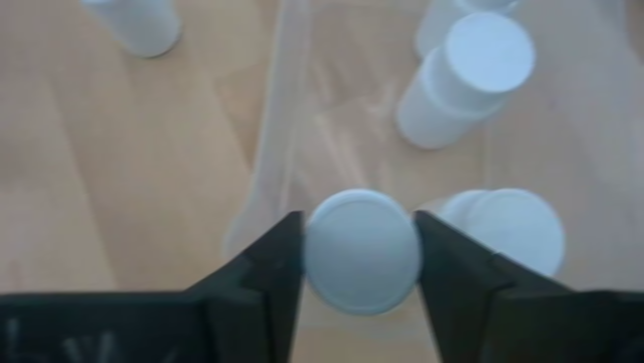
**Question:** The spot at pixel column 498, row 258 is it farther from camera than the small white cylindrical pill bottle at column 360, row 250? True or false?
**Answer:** False

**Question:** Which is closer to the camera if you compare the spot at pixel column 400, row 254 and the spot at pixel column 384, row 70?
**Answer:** The spot at pixel column 400, row 254

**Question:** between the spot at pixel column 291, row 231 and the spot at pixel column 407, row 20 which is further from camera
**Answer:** The spot at pixel column 407, row 20

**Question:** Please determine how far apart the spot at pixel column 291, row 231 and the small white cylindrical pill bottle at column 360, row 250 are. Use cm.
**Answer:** 2.2 centimeters

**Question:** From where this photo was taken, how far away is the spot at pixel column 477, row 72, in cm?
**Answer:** 12.4 centimeters

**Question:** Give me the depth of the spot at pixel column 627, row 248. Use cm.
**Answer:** 18.6 centimeters

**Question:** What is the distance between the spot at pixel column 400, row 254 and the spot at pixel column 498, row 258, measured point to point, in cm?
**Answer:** 2.8 centimeters

